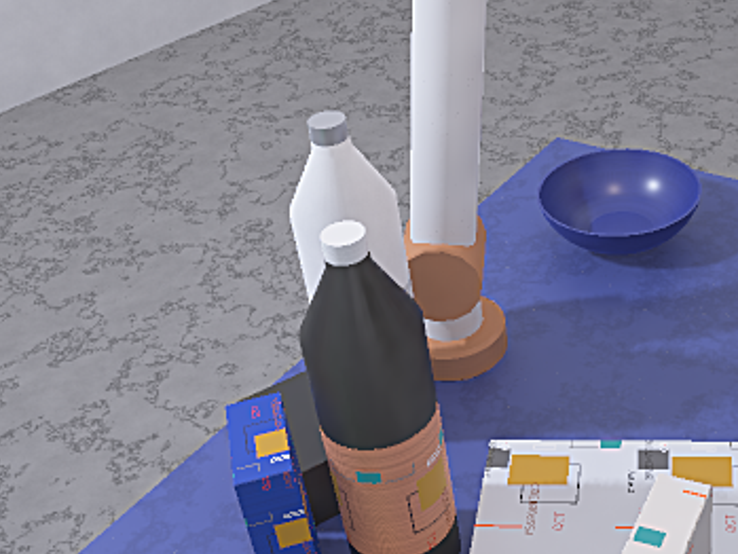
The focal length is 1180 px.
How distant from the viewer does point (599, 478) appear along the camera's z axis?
961 millimetres

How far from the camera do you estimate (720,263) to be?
1.219 meters

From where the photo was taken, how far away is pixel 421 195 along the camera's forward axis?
3.437ft

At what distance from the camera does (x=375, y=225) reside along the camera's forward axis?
95.5 centimetres

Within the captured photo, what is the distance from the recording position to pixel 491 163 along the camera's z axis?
2915 mm

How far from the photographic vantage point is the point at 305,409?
3.426 feet

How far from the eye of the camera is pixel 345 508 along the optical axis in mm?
912
